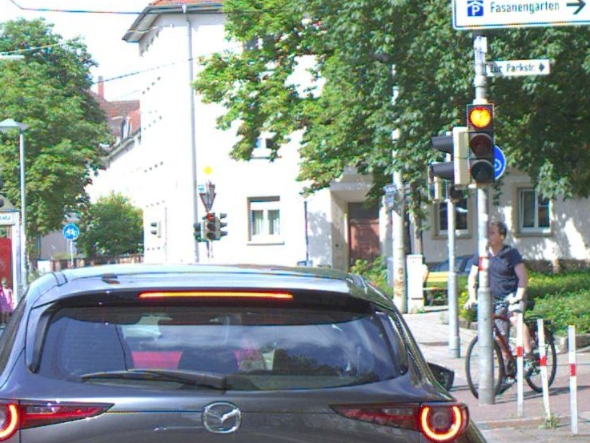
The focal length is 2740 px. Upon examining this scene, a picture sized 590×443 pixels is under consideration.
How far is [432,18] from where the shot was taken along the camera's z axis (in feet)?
160

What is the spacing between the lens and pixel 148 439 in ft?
26.5

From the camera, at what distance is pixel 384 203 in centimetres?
7828

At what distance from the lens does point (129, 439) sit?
803 centimetres
